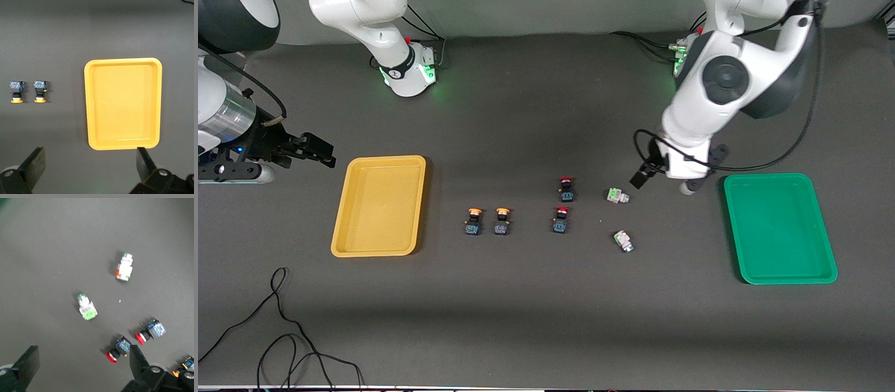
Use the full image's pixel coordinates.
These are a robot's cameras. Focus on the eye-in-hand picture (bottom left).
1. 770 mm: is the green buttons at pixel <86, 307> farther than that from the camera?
no
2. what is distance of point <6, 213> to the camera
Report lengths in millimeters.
370 mm.
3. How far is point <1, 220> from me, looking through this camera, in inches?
About 14.7 in.
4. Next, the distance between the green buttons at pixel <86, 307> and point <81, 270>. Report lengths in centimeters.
approx 9.7 cm
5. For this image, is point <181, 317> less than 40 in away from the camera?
yes
